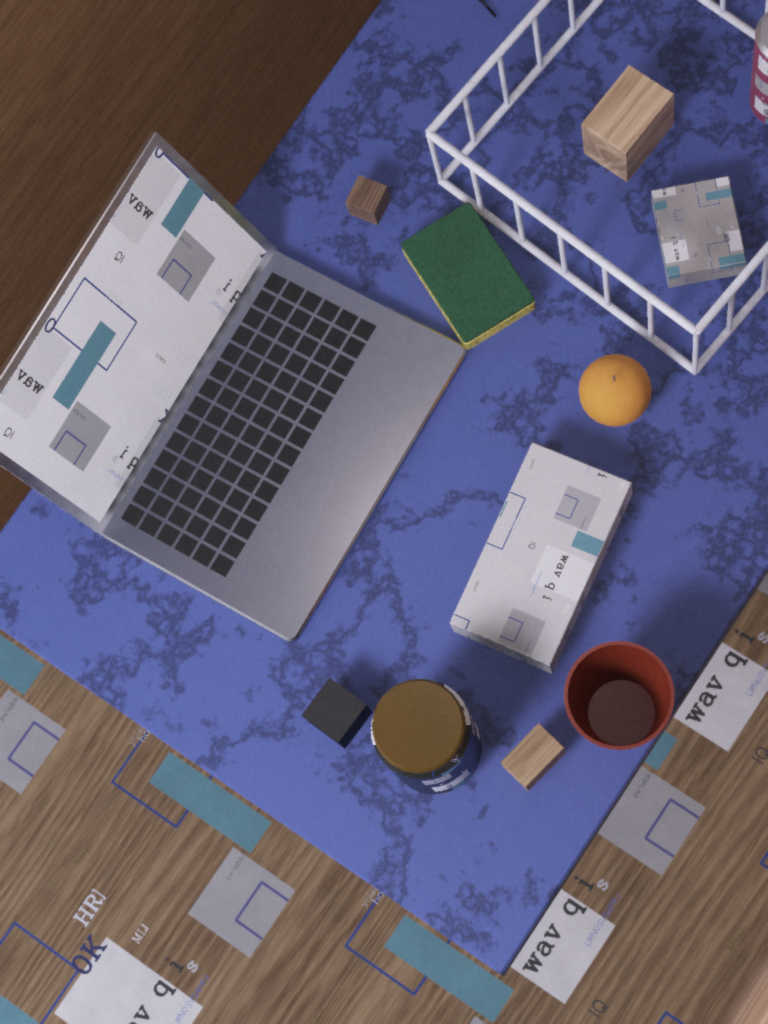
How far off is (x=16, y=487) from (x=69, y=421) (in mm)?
736

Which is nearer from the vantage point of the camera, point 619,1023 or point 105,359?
point 105,359

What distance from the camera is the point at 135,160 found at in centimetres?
176.0

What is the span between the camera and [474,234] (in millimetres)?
1867

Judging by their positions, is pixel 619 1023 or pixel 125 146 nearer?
pixel 125 146

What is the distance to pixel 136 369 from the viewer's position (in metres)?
1.83

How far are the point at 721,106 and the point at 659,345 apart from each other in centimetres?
23.7

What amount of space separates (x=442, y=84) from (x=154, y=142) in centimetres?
31.2

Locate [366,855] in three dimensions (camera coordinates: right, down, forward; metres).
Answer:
(-0.015, 0.290, 1.765)

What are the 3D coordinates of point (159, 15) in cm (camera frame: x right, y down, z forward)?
(-23.3, -51.5, 216.9)

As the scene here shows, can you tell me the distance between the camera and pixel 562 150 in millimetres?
1903

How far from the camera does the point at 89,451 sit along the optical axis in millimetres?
1816

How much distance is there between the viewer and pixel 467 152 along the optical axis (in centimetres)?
190.6

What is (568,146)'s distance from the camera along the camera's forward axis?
74.93 inches

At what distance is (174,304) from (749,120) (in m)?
0.54

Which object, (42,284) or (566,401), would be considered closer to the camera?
(566,401)

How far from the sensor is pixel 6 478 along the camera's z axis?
2466 mm
